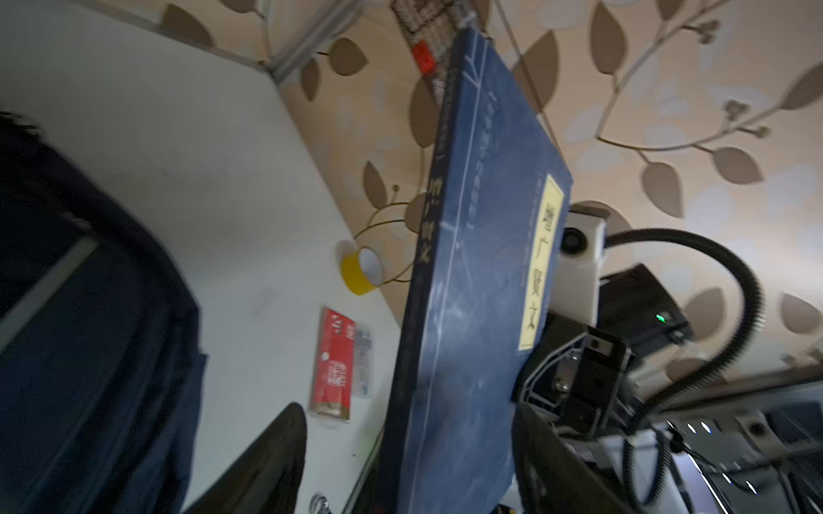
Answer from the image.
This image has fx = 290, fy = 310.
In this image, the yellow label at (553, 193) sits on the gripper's right.
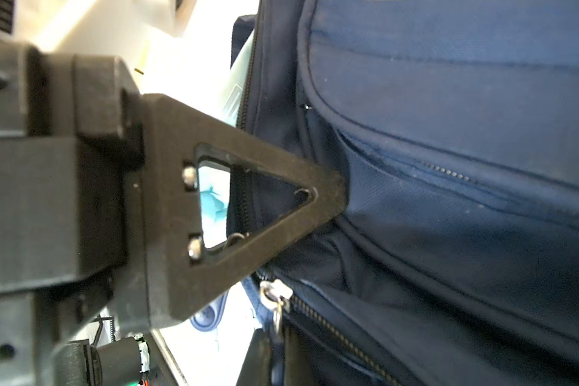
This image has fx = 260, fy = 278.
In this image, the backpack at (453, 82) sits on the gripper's right.
